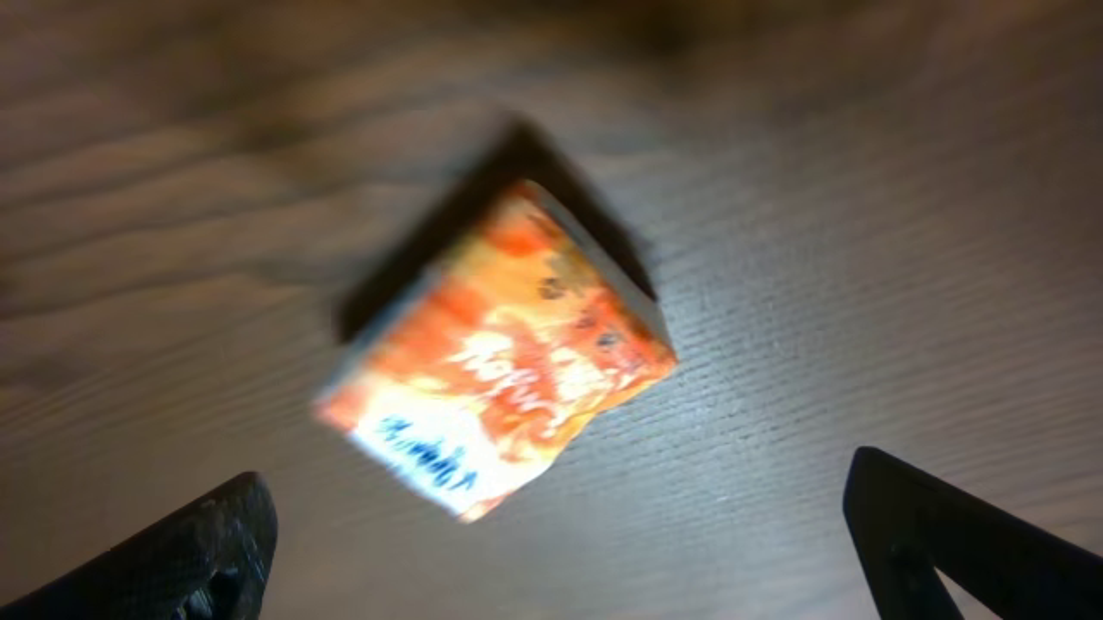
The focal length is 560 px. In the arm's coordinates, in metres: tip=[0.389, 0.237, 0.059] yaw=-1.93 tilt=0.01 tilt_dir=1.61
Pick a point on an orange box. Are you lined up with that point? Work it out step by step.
Orange box: pixel (500, 352)
Where the gripper would land: (548, 397)
Offset right in the image ≈ -0.011 m
Offset up in the image ≈ 0.011 m
Image right, in the arm's axes = (cos(yaw), sin(yaw)) = (cos(-1.93), sin(-1.93)) = (-0.352, -0.936)
Image up, in the arm's axes = (-sin(yaw), cos(yaw)) = (0.936, -0.352)
Move = offset right × image right + offset up × image up = -0.011 × (-0.352, -0.936) + 0.011 × (0.936, -0.352) = (0.014, 0.006) m
New position = tip + move = (0.389, 0.237) + (0.014, 0.006) = (0.403, 0.243) m
Distance to move = √(0.014² + 0.006²) = 0.015 m
Lined up (within 0.02 m)? 0.015 < 0.02, so yes
